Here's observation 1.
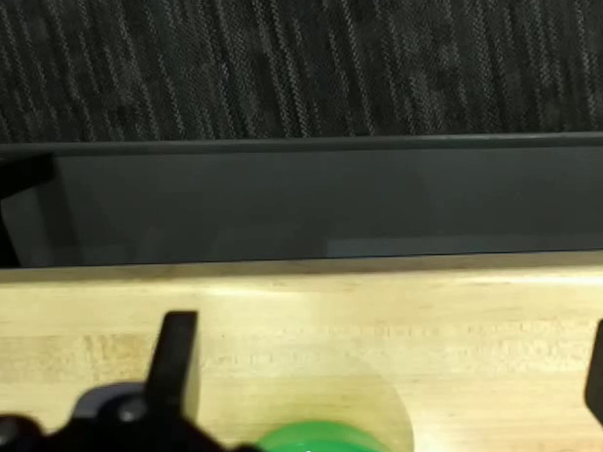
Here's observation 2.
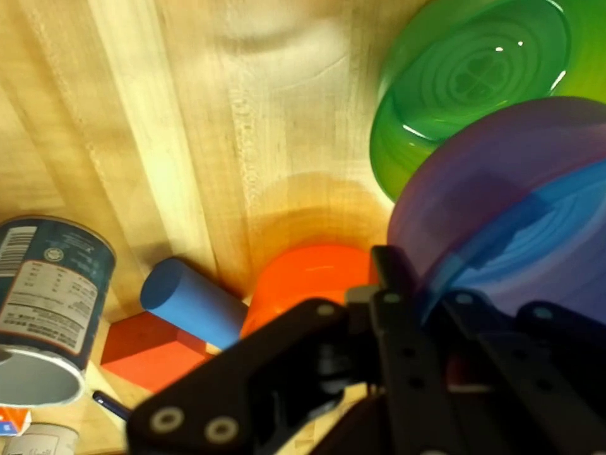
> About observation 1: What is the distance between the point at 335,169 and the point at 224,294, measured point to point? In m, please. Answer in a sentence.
The distance from the point at 335,169 to the point at 224,294 is 0.865 m.
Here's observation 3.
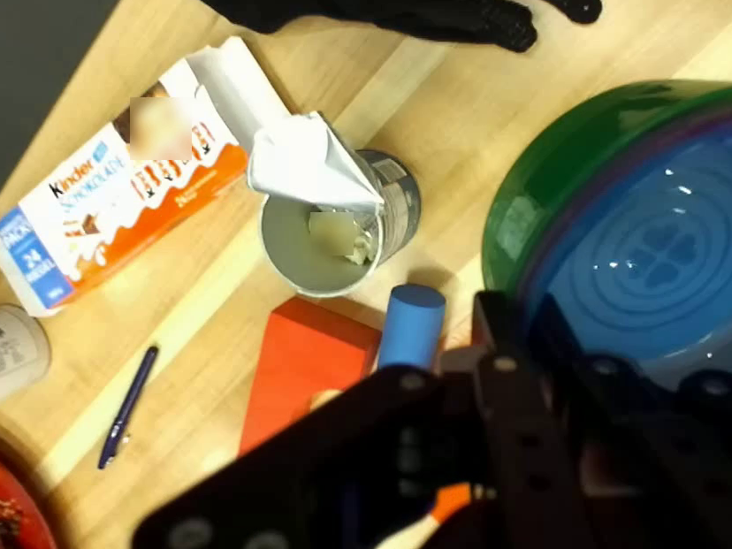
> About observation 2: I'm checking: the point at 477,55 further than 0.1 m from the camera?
yes
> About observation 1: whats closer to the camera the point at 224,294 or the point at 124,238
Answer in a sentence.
Comparing how far the point at 224,294 and the point at 124,238 are from the camera, the nearer is the point at 224,294.
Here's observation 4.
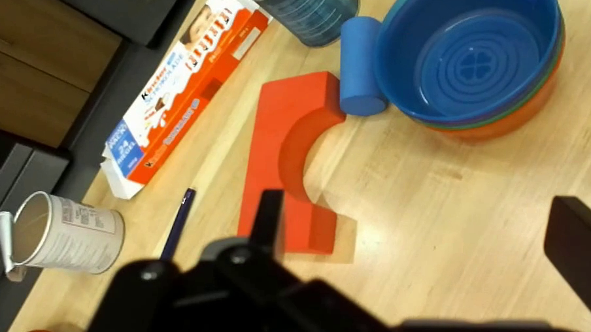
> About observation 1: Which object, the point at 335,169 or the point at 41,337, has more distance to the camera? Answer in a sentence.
Between the point at 335,169 and the point at 41,337, the one lying at greater depth is the point at 335,169.
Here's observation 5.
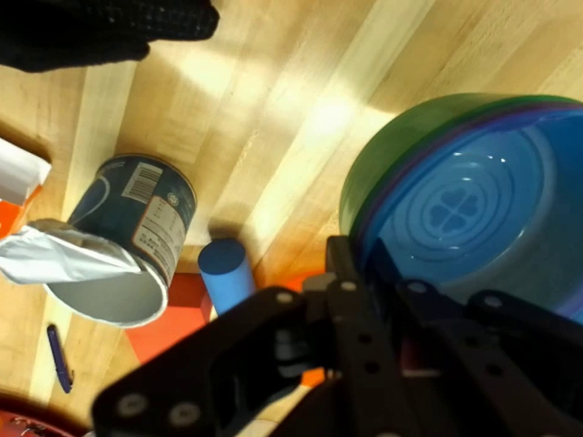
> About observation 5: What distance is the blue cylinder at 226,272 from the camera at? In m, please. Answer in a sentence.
The blue cylinder at 226,272 is at a depth of 0.329 m.
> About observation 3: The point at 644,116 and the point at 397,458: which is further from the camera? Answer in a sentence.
In terms of distance to the camera, between the point at 644,116 and the point at 397,458 the larger belongs to the point at 644,116.
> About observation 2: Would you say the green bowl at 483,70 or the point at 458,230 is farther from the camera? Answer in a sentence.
Depth comparison of the green bowl at 483,70 and the point at 458,230: the farther is the green bowl at 483,70.
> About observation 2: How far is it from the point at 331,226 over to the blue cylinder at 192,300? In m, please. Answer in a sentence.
A string stretched from the point at 331,226 to the blue cylinder at 192,300 would measure 0.105 m.
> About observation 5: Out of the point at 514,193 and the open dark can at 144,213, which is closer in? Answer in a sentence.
When the point at 514,193 and the open dark can at 144,213 are compared by distance to the camera, the closer is the point at 514,193.
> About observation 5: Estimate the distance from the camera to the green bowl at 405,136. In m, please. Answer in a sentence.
Measured from the camera, the green bowl at 405,136 is 0.160 m away.
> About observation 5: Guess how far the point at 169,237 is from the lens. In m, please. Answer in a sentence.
The distance from the camera to the point at 169,237 comes out to 0.280 m.
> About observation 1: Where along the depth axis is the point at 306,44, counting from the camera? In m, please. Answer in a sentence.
The distance between the lens and the point at 306,44 is 1.196 m.
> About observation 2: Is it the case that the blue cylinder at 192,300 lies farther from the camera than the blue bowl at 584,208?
yes
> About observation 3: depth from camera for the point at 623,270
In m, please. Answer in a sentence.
From the lens, the point at 623,270 is about 0.207 m away.
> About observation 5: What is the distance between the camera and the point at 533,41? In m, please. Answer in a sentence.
The estimated depth of the point at 533,41 from the camera is 0.241 m.
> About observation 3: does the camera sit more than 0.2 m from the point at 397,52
yes
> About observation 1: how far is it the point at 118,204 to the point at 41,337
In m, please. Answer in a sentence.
Measured point to point, the point at 118,204 and the point at 41,337 are 0.891 m apart.
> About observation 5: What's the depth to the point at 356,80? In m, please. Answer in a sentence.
The camera sees the point at 356,80 at a depth of 0.262 m.
